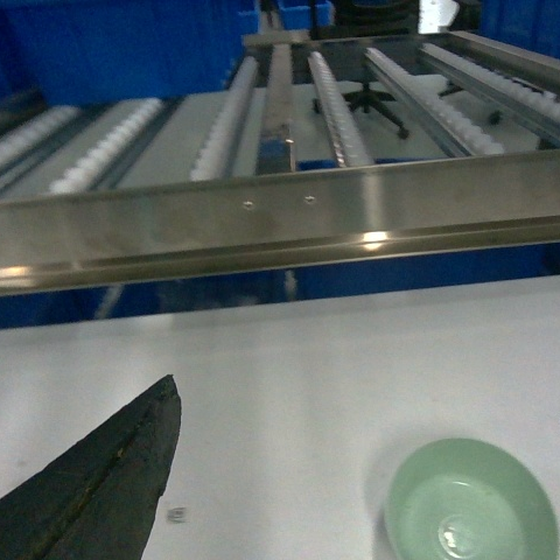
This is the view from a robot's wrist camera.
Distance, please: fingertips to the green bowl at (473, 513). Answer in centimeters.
32.6

